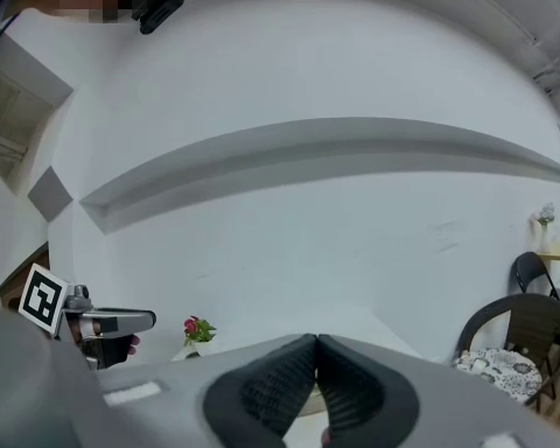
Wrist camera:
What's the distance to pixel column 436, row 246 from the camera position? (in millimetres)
575 millimetres.

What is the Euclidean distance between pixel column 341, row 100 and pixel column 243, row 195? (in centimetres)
It's about 50.1 centimetres.

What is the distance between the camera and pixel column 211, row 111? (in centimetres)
About 59.1 centimetres from the camera.

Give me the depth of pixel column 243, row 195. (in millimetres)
702 millimetres, roughly.

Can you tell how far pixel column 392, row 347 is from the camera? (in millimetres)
Close to 343 millimetres.

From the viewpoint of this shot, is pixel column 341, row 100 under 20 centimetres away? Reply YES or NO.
NO

